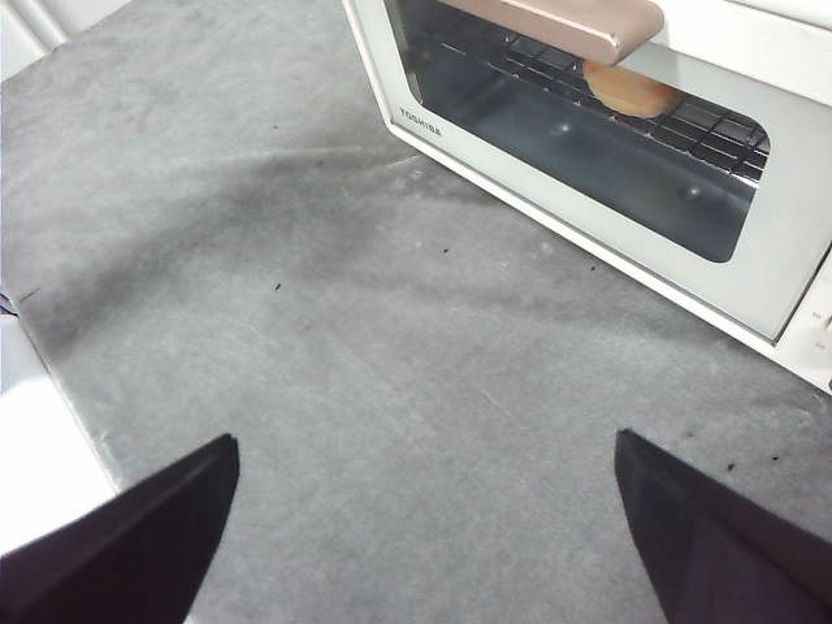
### Left of the end effector or right of it, where's the beige handle at [572, 20]?
Right

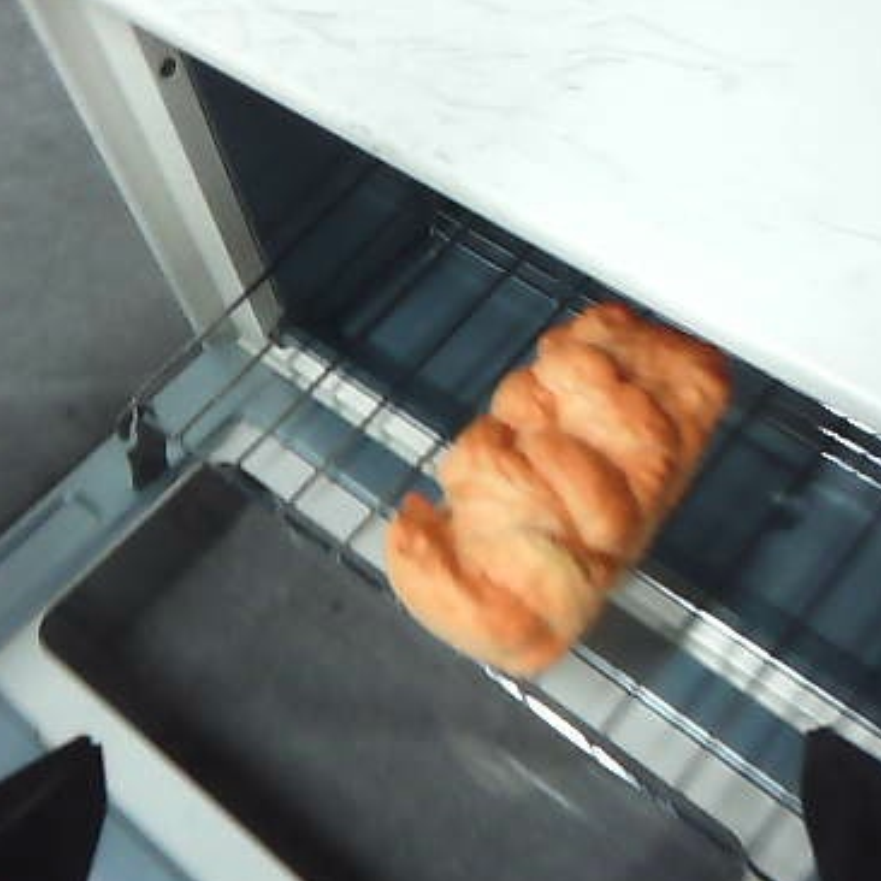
### Left of the end effector or right of it, where's the bread at [559, 485]?
Right

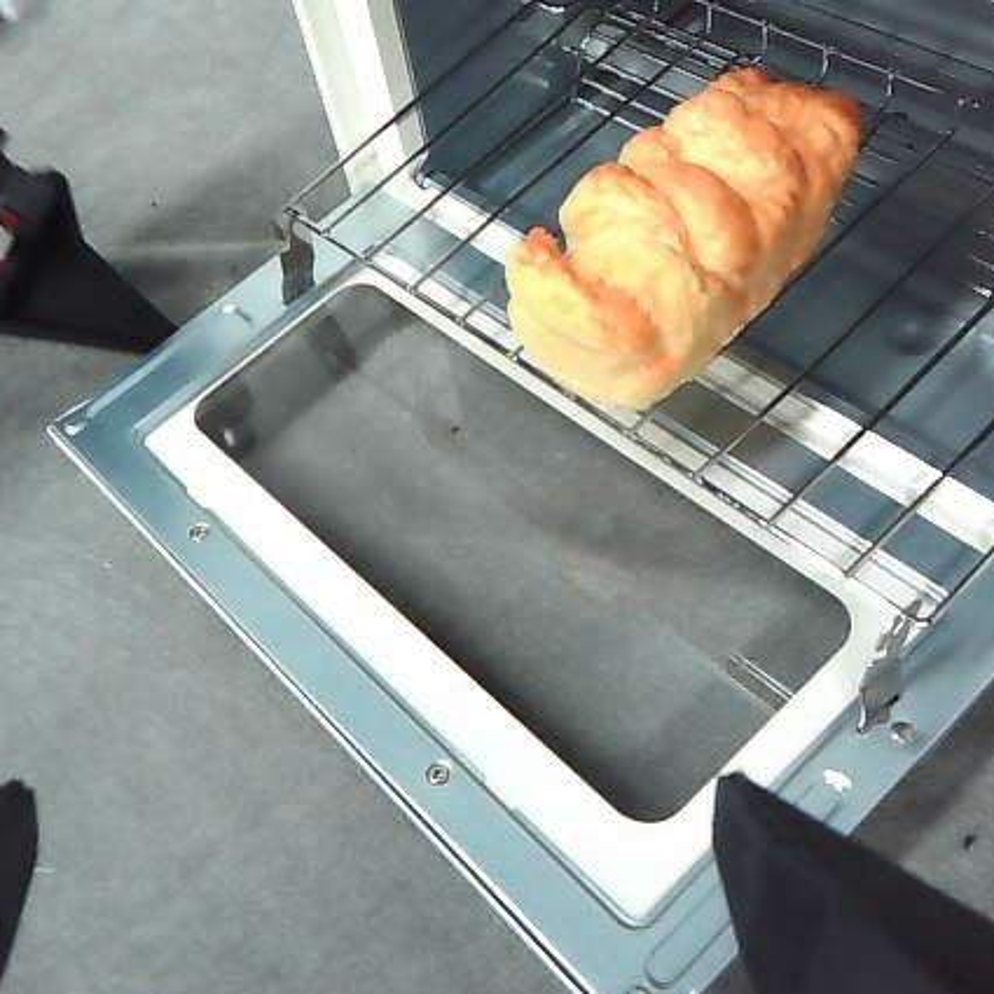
### Left of the end effector or right of it, where's the bread at [688, 216]?
Right

